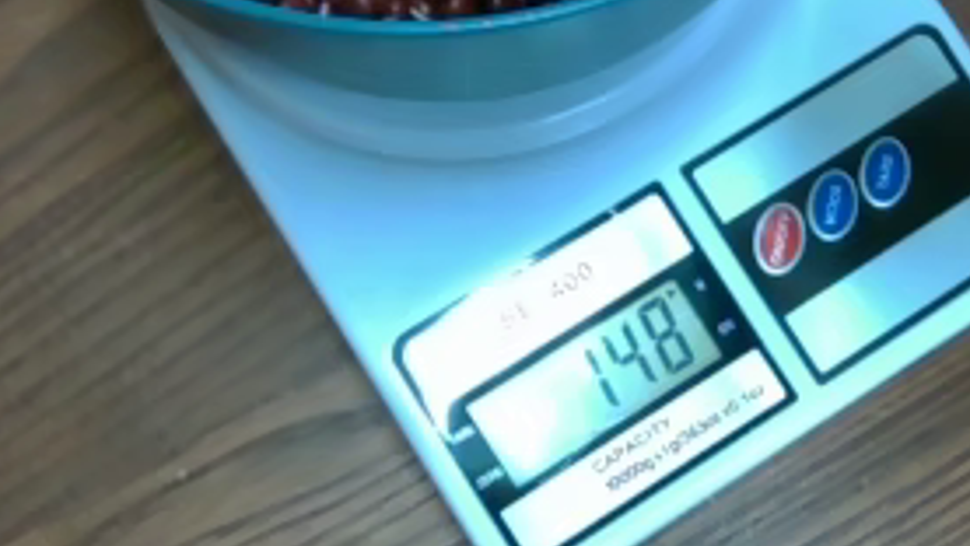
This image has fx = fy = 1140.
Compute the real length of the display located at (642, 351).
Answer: 5.2 centimeters.
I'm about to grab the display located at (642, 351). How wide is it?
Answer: 2.0 centimeters.
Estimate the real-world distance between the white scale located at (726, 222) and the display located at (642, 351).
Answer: 3.4 centimeters.
